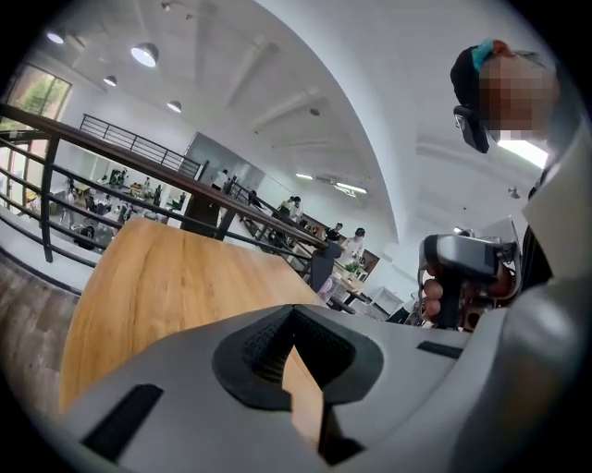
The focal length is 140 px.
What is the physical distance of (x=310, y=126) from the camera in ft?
9.953

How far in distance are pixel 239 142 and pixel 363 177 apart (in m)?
4.858

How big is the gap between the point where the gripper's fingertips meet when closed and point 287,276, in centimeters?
76.0

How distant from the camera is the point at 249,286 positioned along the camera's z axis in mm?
544

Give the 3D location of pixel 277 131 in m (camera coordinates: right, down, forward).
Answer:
(-0.599, -3.633, 4.084)

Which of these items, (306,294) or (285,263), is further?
(285,263)

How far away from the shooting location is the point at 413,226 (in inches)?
141.68

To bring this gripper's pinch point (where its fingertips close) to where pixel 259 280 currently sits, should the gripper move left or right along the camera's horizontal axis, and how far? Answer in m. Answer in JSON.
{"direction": "left", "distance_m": 0.173}

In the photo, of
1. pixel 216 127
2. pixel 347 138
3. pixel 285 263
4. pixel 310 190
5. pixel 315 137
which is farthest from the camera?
pixel 310 190

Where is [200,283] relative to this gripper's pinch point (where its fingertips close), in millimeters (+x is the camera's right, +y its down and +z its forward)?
(-318, 96, 289)

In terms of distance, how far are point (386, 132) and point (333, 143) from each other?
236.4 centimetres

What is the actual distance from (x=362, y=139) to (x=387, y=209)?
1.617 metres

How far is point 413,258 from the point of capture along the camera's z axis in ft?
11.329

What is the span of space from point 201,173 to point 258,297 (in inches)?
226.04

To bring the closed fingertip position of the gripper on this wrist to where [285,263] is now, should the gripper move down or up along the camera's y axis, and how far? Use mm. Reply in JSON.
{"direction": "down", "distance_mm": 139}

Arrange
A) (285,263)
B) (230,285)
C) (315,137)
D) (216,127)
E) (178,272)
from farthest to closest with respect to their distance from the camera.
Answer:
1. (216,127)
2. (315,137)
3. (285,263)
4. (230,285)
5. (178,272)

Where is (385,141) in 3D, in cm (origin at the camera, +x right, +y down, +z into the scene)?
(104.7, -111.5, 126.4)

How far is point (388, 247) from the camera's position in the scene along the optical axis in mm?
4011

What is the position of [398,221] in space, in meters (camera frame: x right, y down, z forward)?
(2.267, -0.365, 2.651)

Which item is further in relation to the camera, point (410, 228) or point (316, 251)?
point (410, 228)

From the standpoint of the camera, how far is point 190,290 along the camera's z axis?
34.8 centimetres

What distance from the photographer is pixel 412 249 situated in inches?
138.38

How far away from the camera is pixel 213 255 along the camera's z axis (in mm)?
581

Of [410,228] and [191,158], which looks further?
[191,158]

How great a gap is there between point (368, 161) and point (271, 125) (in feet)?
13.326

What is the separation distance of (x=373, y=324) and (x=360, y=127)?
1.504 meters

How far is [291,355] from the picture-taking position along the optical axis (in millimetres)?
345
